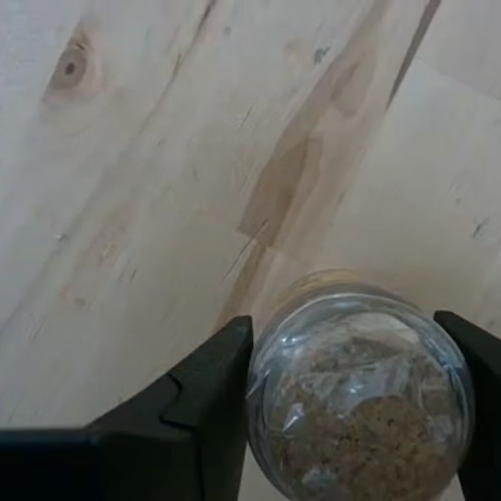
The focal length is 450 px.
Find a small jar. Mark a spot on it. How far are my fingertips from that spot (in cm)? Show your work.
Where the fingertips would meet: at (339, 333), depth: about 11.0 cm
Small jar: at (359, 390), depth: about 7.0 cm
Forward = object depth - fingertip depth = 7.0 - 11.0 = -4.0 cm
Right of the fingertips: about 0.0 cm
Down from the fingertips: about 0.2 cm
Total distance = sqrt(forward^2 + right^2 + down^2) = sqrt((-4.0)^2 + 0.0^2 + 0.2^2) = 4.0 cm
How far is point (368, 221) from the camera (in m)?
0.124
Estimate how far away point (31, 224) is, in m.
0.125
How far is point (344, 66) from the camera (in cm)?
12.3
